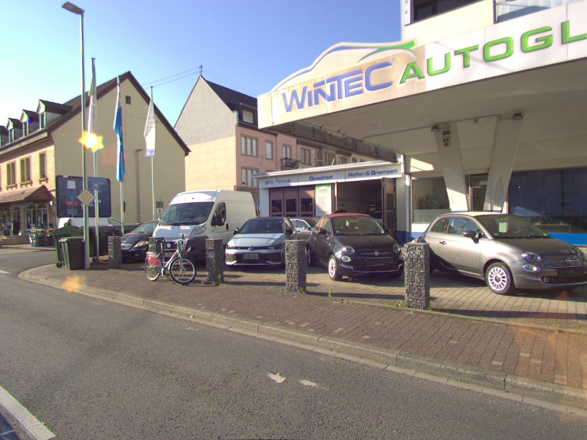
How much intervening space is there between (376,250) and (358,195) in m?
15.9

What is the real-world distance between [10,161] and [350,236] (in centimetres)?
3288

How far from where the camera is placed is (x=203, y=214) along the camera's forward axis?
1270 centimetres

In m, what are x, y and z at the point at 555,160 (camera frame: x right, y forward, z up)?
(9.48, 14.01, 2.12)

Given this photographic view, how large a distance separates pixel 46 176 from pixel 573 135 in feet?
96.2

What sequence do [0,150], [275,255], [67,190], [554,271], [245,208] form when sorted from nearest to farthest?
[554,271] → [275,255] → [245,208] → [67,190] → [0,150]

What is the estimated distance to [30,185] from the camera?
26489 mm

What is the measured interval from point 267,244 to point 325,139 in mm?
3676

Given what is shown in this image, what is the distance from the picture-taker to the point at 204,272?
10.3 m

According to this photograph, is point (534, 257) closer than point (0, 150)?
Yes

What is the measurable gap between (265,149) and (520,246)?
37680mm

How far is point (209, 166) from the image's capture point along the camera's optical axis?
40829mm

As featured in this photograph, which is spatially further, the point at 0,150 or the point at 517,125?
the point at 0,150

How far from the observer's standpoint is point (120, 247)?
1131 cm

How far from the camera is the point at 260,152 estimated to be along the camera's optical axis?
137ft

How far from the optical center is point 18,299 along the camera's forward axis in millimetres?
7395

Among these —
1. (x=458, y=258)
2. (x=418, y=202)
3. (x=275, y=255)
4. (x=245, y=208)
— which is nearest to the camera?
(x=458, y=258)

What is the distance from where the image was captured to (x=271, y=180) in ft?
73.5

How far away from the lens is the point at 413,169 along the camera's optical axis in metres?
16.4

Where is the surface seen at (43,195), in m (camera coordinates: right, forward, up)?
(-17.38, 24.27, 1.66)

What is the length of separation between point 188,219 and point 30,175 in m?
21.5

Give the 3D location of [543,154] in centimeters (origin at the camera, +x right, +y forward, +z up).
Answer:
(892, 1378, 227)

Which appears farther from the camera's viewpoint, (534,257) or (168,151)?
(168,151)
